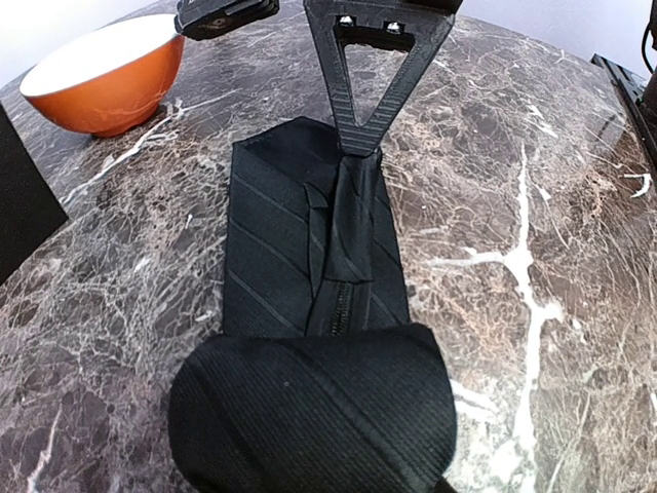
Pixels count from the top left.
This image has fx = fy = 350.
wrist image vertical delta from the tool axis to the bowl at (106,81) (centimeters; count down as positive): -10.6
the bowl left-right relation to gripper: left
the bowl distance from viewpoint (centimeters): 14.4
